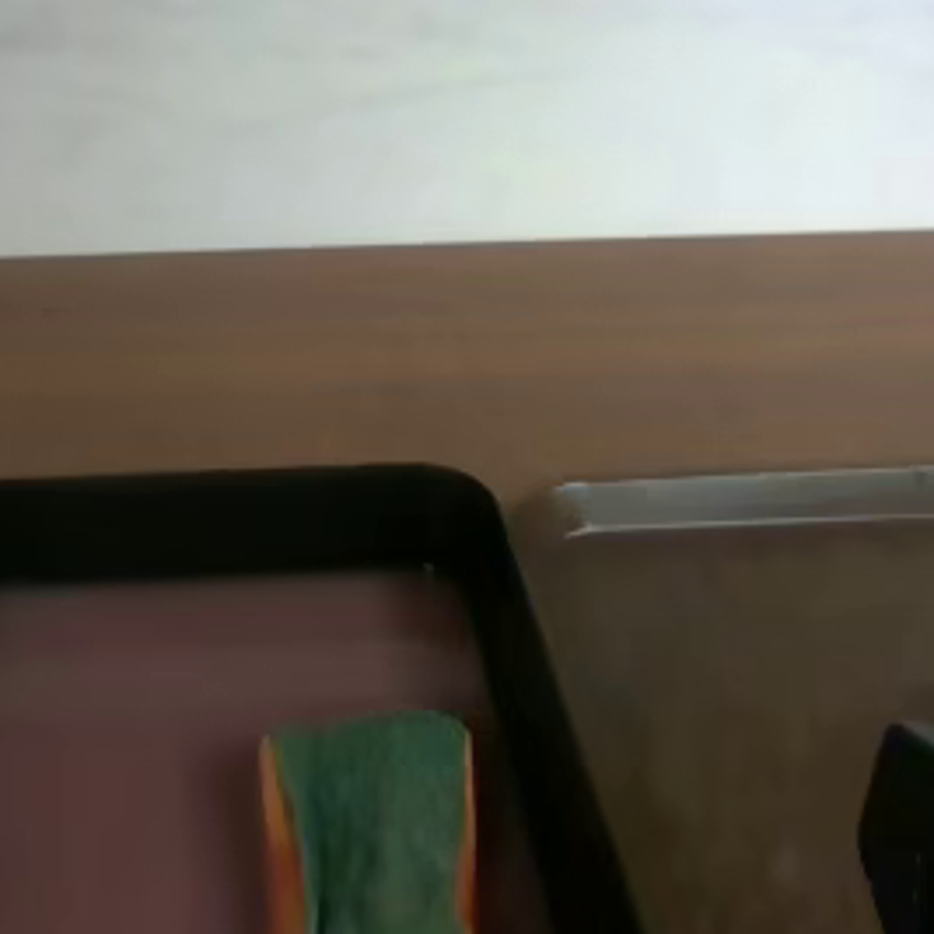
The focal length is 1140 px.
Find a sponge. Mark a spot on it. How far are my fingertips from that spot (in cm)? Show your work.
Where the fingertips would meet: pixel (307, 792), depth ≈ 9.5 cm
Sponge: pixel (369, 778), depth ≈ 27.7 cm
Ahead = object depth - fingertip depth = 27.7 - 9.5 = 18.2 cm
Right of the fingertips ≈ 1.3 cm
Down from the fingertips ≈ 6.1 cm
Straight-line distance = √(ahead² + right² + down²) = √(18.2² + 1.3² + 6.1²) = 19.2 cm
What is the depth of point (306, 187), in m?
0.61
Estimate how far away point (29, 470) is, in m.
0.44
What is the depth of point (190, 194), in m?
0.61
